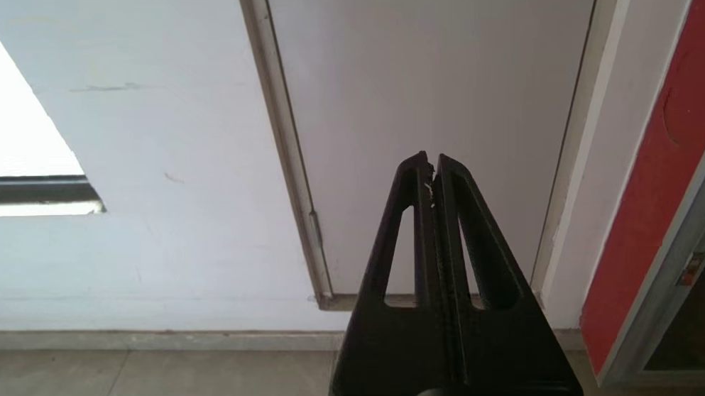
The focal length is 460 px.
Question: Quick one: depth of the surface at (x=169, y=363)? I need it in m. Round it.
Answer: Maybe 1.4 meters.

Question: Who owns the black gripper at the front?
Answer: The photo can't tell me who owns the gripper.

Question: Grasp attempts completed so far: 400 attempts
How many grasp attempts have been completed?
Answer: 400 attempts

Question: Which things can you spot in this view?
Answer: Black gripper, wall, door-like panel, window, floor

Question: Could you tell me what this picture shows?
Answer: A black two-fingered gripper points toward a pale wall with a framed, door-like panel, with a bright opening on the left and a red section on the right.

